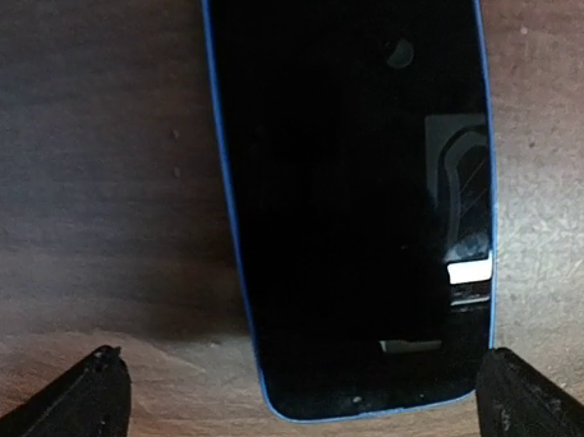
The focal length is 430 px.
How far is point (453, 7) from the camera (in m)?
0.104
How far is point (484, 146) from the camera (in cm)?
10.9
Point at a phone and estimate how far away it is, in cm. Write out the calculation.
Location: (343, 12)
Edges: (224, 176), (490, 145)
Apparent size = sqrt((490 - 224)**2 + (176 - 145)**2) = 268 px
Real size ~ 7.2 cm
Depth = focal length * real size / apparent size = 430 * 7.2 / 268 = 11.6 cm
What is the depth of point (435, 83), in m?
0.107
